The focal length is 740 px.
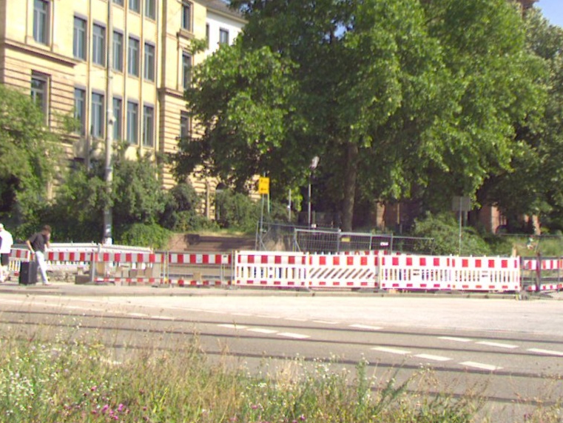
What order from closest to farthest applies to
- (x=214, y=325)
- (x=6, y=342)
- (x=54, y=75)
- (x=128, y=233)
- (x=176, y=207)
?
(x=6, y=342), (x=214, y=325), (x=128, y=233), (x=54, y=75), (x=176, y=207)

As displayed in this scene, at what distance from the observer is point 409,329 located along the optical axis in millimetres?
12401

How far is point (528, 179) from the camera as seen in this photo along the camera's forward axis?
4378 centimetres

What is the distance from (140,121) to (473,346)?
4207cm

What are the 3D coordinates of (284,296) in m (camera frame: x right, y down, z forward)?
(0.04, 2.28, 20.41)

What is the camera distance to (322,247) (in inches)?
1614

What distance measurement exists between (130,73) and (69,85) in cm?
726

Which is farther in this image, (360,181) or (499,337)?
(360,181)

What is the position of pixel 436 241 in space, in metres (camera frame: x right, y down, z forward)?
(8.23, 1.54, 40.38)

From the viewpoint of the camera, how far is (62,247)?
1050 inches

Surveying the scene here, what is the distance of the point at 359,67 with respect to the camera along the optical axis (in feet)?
107

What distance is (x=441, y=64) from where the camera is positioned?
33.9 m

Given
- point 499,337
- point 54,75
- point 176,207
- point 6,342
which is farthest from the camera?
point 176,207

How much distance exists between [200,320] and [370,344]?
12.7ft

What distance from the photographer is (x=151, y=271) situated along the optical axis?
80.8 feet

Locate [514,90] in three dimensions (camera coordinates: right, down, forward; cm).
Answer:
(1134, -578, 3716)

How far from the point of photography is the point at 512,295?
21.9 m

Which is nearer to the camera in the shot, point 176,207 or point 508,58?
point 508,58

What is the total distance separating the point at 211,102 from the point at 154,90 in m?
17.3

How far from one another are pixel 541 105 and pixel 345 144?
32.3 ft

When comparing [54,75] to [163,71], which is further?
[163,71]

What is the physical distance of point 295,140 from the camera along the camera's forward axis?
34104 millimetres

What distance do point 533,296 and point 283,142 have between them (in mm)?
17553
